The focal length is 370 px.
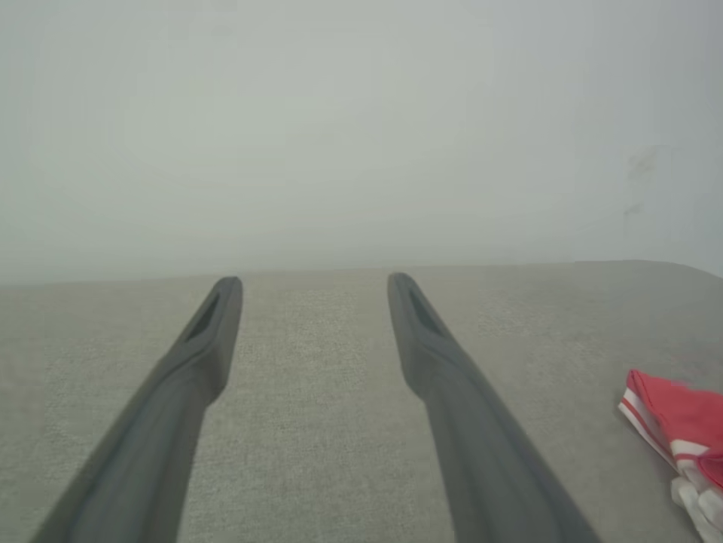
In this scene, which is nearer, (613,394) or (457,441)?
(457,441)

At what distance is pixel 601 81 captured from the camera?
599mm

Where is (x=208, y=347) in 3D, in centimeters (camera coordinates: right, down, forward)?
(-3.1, 1.5, 7.4)

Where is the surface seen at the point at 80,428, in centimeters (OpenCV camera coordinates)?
(-17.6, 9.9, 21.7)

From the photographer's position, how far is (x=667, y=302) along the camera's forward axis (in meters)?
0.44

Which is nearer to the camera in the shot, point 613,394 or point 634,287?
point 613,394

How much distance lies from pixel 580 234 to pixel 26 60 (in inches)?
36.09

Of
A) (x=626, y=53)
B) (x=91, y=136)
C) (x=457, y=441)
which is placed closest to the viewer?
(x=457, y=441)

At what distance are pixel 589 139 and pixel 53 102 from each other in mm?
807

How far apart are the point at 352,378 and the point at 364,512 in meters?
0.09

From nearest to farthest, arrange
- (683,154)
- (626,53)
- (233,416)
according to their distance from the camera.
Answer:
(233,416) < (626,53) < (683,154)

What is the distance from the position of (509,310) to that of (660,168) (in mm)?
577

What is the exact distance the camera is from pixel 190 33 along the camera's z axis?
42.4 cm

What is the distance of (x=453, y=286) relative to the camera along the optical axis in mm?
428

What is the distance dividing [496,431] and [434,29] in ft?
1.85

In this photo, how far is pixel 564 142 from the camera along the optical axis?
636 millimetres

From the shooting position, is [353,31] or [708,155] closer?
[353,31]

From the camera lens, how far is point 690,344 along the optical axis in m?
0.37

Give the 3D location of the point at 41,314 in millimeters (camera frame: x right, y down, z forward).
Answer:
(-298, 41, 317)

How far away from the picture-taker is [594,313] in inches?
15.73

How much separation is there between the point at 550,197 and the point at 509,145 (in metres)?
0.14

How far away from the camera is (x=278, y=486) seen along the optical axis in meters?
0.20

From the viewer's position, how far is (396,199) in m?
0.60
